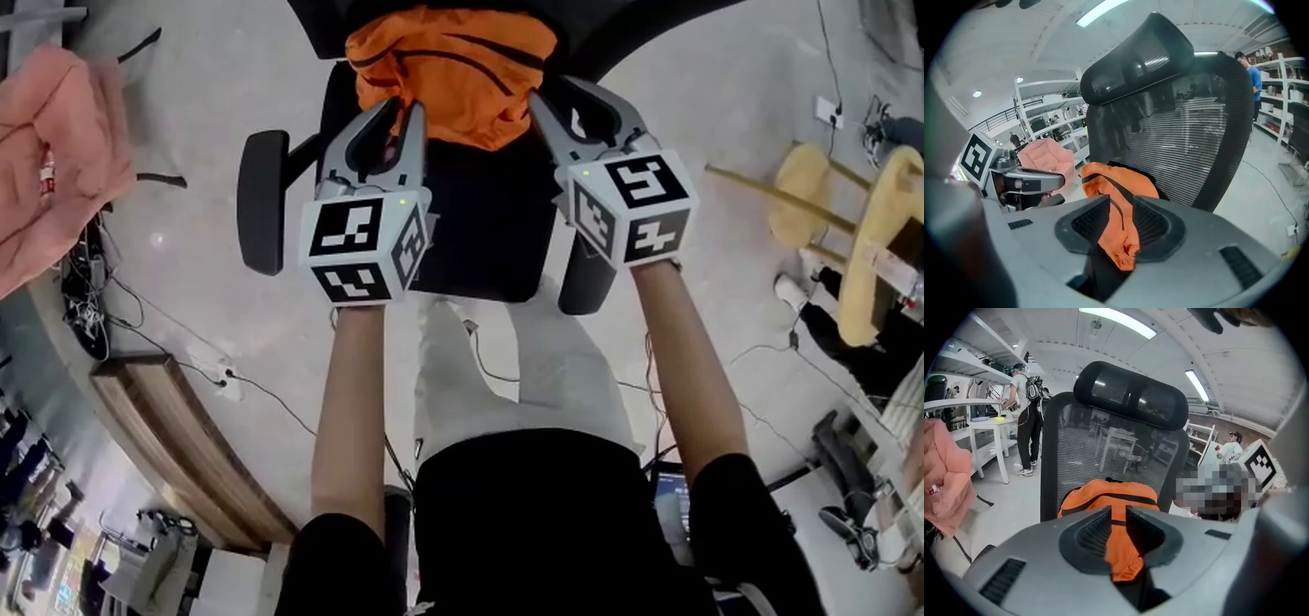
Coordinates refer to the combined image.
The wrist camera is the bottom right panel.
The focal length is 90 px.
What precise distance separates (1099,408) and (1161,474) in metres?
0.327

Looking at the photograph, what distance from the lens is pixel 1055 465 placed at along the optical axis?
23.4cm

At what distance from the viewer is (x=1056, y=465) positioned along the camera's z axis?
0.236m

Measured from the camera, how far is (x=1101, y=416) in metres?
0.267

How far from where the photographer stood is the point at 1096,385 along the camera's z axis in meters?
0.211

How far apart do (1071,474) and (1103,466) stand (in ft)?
0.346

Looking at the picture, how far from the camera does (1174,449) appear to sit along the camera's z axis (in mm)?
328

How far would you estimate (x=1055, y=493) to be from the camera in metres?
0.240

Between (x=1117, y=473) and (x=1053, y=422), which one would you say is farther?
(x=1117, y=473)

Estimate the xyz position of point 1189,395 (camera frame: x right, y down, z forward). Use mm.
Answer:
(2556, -2368, 2343)

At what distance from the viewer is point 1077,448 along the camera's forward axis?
0.258 m

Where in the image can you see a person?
(1025, 409)

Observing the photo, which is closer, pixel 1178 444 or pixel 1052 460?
pixel 1052 460

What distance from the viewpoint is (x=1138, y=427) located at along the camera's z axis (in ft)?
0.985

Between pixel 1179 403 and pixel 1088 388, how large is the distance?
0.287 metres

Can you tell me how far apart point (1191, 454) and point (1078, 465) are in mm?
2612

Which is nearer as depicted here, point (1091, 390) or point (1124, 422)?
point (1091, 390)

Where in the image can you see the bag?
(1103, 497)

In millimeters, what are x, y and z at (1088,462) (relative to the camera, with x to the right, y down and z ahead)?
(-92, 6, 275)
